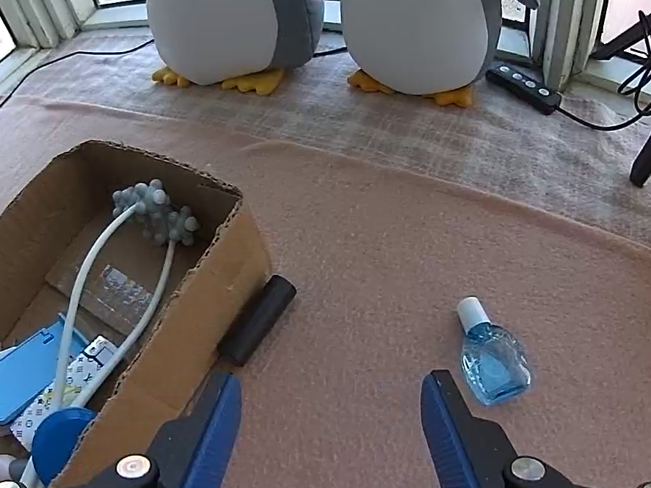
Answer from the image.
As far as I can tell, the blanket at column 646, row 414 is 0.184 m from the camera.
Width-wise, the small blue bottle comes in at 0.029 m.
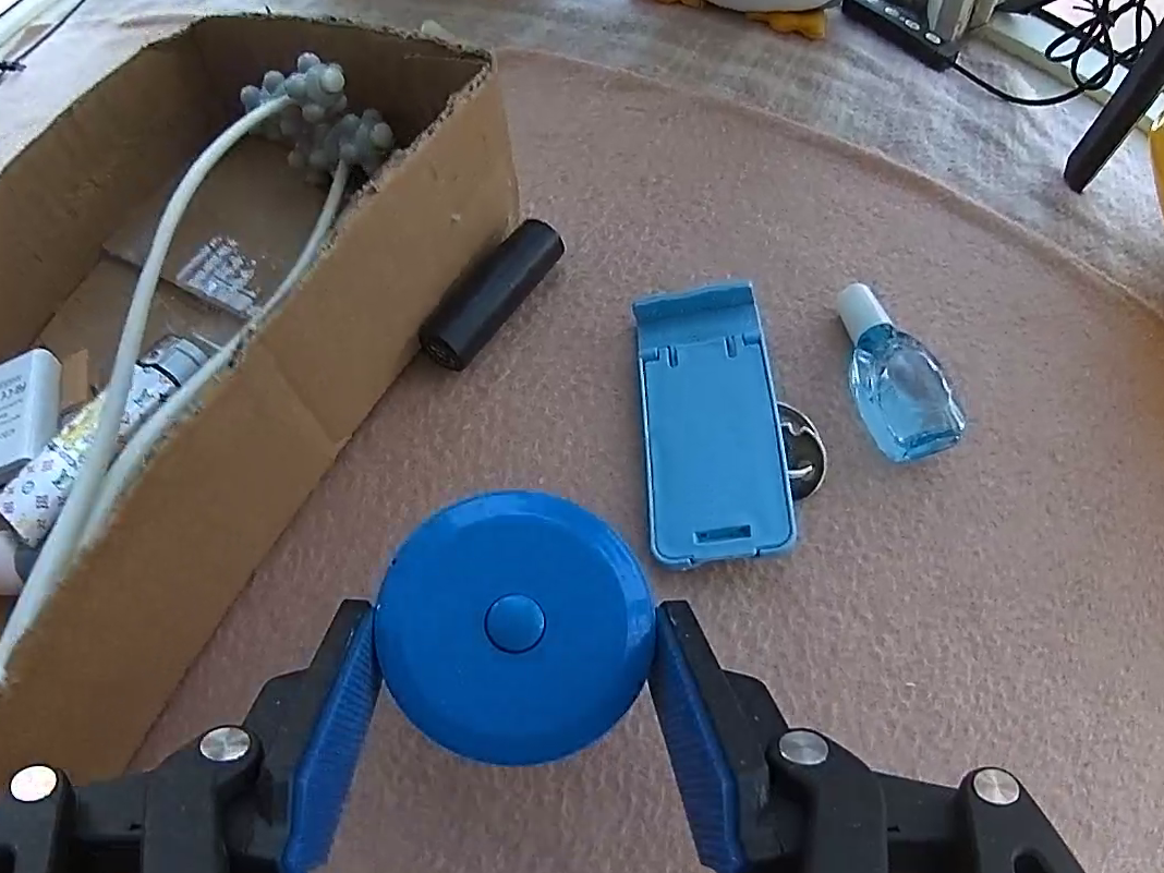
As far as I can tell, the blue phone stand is 0.168 m from the camera.
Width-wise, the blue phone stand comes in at 0.036 m.
